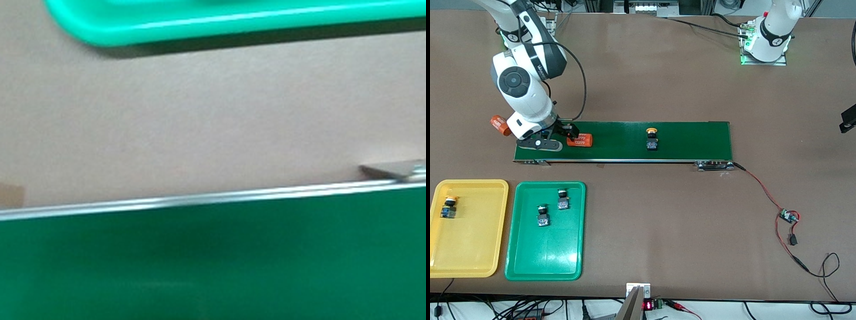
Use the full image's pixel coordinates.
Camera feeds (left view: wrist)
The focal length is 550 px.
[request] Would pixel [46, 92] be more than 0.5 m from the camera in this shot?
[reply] No.
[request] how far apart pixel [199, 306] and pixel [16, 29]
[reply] 0.167 m.
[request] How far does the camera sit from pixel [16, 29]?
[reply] 0.282 m.
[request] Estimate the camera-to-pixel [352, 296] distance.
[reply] 0.212 m.
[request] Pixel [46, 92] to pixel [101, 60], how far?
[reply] 0.033 m.
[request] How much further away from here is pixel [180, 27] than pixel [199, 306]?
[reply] 0.039 m.
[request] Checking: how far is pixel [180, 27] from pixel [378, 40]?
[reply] 0.098 m.
